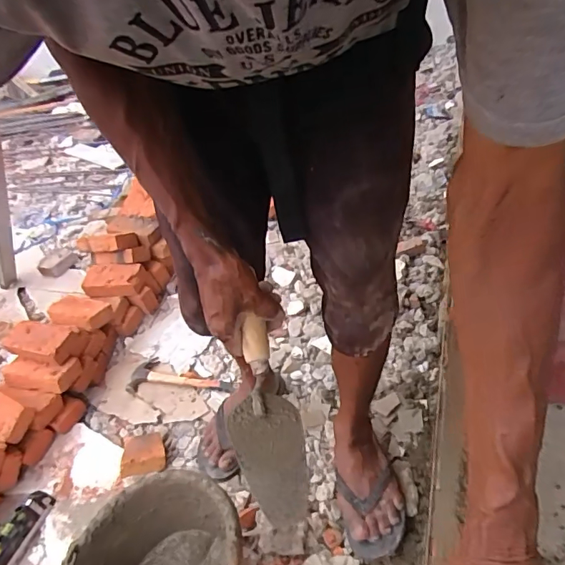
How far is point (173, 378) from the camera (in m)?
1.095
